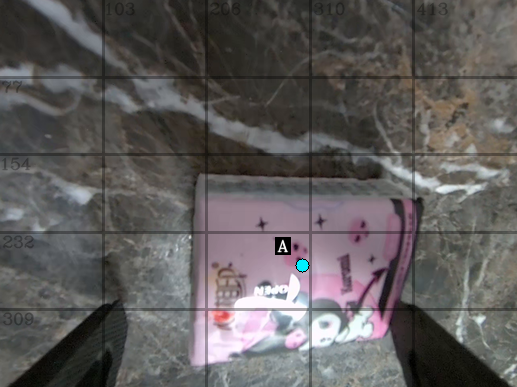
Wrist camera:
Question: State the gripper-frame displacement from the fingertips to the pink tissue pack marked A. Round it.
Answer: That's 0 inches to the right, 1 inch up and 0 inches back.

